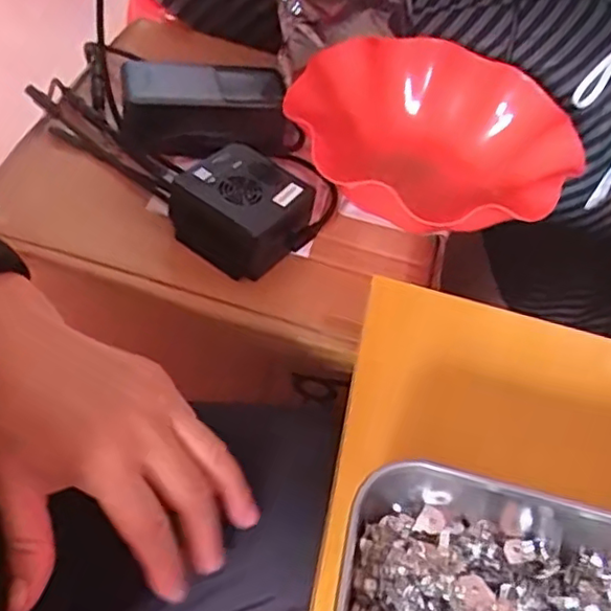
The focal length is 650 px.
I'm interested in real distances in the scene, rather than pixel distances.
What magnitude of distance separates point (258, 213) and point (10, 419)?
21.6 cm

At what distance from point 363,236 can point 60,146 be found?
25.6 centimetres

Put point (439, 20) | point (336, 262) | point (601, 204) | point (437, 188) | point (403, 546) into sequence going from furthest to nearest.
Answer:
point (601, 204) > point (439, 20) > point (437, 188) > point (336, 262) > point (403, 546)

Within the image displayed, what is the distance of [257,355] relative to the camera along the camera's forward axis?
465mm

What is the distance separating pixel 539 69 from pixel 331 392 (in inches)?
15.18

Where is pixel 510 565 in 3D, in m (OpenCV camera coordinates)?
(0.090, 0.114, 0.285)

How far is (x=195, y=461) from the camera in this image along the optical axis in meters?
0.315

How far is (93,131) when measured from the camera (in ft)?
1.729

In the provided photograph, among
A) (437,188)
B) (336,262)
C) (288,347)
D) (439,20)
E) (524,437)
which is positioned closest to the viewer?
(524,437)

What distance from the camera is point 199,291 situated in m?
0.448

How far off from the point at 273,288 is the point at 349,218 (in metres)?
0.103

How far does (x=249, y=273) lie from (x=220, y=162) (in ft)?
0.272

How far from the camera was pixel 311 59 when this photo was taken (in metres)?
0.542

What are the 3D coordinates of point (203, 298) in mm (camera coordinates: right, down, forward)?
(-70, -5, 444)

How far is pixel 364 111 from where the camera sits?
59.3cm

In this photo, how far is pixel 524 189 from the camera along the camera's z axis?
1.635ft

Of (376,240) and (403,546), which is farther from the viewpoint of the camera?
(376,240)

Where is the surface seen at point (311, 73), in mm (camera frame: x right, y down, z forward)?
(5, -196, 550)

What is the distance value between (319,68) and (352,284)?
19.7cm

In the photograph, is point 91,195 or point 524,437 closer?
point 524,437

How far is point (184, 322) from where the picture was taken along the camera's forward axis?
45.9cm

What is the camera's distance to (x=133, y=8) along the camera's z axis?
743 millimetres

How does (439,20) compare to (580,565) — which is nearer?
(580,565)
